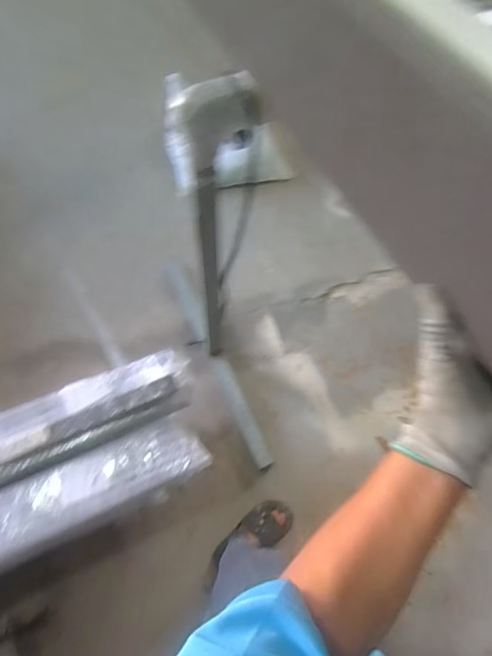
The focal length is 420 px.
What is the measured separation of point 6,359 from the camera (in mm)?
1362

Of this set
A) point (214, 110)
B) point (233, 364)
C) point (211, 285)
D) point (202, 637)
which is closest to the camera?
point (202, 637)

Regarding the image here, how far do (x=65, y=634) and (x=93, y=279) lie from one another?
102.4 centimetres

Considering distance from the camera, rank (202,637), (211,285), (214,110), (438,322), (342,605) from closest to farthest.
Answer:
(202,637), (342,605), (438,322), (214,110), (211,285)

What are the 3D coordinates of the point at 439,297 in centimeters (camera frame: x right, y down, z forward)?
(14.7, -2.3, 32.0)

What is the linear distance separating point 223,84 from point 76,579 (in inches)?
45.92

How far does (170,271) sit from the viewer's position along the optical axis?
1454 mm

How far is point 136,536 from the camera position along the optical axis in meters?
1.155

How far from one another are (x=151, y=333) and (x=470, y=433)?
3.941 ft

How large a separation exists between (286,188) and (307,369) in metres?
0.616

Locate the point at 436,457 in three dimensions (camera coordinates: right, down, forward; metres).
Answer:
(0.143, 0.097, 0.316)

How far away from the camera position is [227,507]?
4.032ft

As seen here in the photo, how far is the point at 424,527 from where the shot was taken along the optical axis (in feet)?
0.999

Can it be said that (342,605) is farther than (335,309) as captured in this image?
No

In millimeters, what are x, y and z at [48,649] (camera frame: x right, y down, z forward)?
(-484, 787, 1033)

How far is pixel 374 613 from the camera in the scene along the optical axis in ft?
0.952

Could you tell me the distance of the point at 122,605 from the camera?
1.133 m

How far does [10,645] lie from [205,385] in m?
0.772

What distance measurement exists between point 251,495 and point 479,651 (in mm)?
685

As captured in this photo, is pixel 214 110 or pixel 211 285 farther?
pixel 211 285

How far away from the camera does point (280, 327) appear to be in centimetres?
153.1

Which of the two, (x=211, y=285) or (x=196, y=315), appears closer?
(x=211, y=285)

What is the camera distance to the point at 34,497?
927 millimetres
